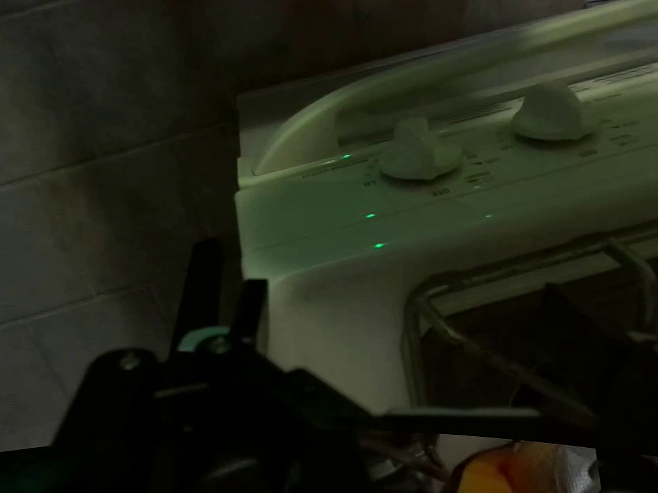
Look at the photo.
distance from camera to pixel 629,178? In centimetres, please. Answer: ~26.9 centimetres.
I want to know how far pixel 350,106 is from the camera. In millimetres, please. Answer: ~348 millimetres.
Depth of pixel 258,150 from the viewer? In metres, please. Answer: ~0.375 metres.
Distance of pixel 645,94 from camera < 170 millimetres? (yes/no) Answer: No.
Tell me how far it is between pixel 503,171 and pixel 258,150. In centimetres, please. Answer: ~17.6 centimetres.
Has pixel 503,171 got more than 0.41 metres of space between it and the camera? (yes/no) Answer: No.
